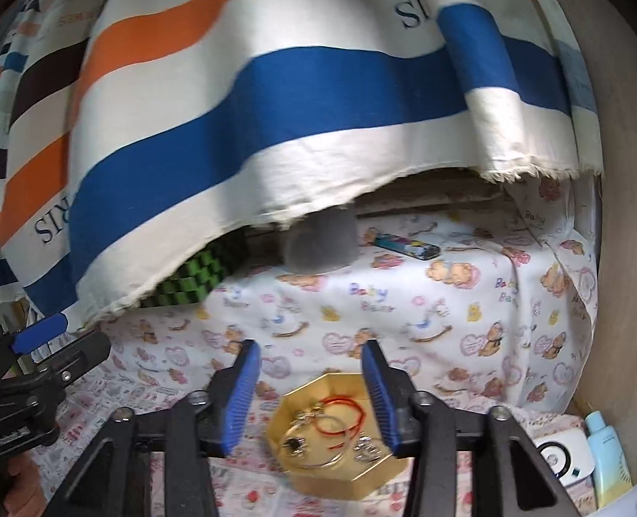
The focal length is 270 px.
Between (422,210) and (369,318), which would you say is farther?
(422,210)

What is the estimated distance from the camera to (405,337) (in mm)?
229

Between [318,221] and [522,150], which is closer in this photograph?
[522,150]

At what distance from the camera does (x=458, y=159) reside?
0.207 metres

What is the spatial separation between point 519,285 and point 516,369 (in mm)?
87

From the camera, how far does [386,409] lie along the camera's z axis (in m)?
0.072

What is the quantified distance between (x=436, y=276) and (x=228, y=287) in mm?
194

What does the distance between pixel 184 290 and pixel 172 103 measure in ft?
0.570

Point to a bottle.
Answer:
[608, 459]

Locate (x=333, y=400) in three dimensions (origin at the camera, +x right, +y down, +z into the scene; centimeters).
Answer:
(1.7, 15.1, 26.0)

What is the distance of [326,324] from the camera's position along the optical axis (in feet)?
0.800

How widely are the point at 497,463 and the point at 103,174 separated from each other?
0.267 metres

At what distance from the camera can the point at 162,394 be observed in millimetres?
299

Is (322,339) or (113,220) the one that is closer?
(113,220)

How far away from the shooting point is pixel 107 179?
15.5cm

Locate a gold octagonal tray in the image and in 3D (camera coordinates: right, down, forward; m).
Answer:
[390, 472], at (0.057, 0.163, 0.153)

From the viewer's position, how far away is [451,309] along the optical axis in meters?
0.210

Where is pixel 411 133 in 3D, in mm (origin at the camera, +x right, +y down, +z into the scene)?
(81, -110, 208)

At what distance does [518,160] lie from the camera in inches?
4.63

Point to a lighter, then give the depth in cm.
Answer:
(406, 246), 24.5 cm
